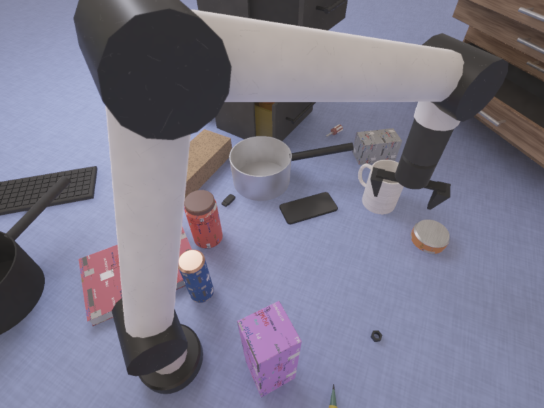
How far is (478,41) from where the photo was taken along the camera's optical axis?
3.817 ft

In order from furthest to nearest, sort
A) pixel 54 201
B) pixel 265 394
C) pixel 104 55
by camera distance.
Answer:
pixel 54 201 → pixel 265 394 → pixel 104 55

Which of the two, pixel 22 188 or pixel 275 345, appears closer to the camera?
pixel 275 345

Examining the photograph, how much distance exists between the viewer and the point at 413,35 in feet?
5.403

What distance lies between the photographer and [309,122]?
115.5cm

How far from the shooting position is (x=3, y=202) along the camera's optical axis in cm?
88.3

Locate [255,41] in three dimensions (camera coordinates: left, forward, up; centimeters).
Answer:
(1.3, 26.1, 13.0)

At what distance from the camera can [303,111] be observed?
1.039m

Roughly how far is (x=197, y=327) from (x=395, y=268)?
0.463 m

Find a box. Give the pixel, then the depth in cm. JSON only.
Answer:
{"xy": [376, 145], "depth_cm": 95.4}

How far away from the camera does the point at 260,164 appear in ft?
3.285

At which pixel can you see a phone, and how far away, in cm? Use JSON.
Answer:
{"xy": [308, 208], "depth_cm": 87.6}

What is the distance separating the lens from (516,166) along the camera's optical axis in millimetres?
993

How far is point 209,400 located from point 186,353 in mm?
89

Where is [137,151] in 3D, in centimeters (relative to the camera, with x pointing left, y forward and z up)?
(11.0, 26.6, 4.2)

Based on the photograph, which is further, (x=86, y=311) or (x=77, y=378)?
(x=86, y=311)

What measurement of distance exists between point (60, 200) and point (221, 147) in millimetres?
462

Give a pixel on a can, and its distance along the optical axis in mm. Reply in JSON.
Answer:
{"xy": [430, 236], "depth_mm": 780}

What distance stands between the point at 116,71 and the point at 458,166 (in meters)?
1.038

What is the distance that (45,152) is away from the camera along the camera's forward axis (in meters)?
1.050
